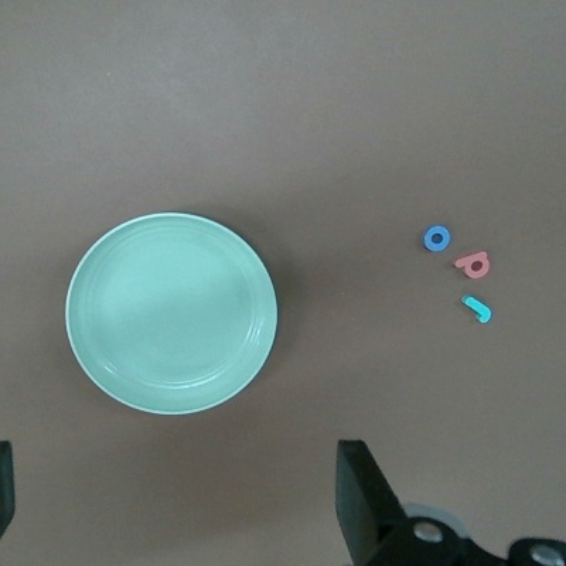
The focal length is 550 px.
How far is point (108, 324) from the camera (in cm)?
53.4
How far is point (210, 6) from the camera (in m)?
0.486
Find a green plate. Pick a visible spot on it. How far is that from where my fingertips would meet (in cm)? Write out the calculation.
Where the fingertips would meet: pixel (176, 452), depth ≈ 16.4 cm
Green plate: pixel (170, 309), depth ≈ 53.5 cm
Ahead = object depth − fingertip depth = 53.5 − 16.4 = 37.1 cm
Right of the fingertips ≈ -2.9 cm
Down from the fingertips ≈ 0.0 cm
Total distance = √(ahead² + right² + down²) = √(37.1² + (-2.9)² + 0.0²) = 37.2 cm
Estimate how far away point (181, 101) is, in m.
0.502
